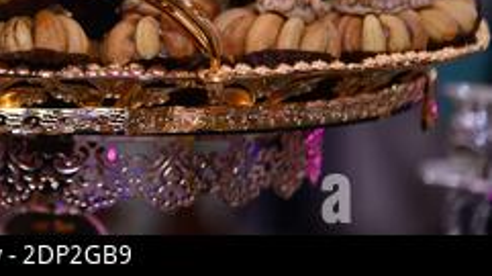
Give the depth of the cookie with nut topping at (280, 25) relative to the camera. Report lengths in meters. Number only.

0.860

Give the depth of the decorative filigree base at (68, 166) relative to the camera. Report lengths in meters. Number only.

0.881

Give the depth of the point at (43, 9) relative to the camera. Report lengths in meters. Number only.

0.856

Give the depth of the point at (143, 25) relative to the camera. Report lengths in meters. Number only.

0.849

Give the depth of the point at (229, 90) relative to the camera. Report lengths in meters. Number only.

0.853

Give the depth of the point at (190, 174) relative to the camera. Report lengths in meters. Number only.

0.889

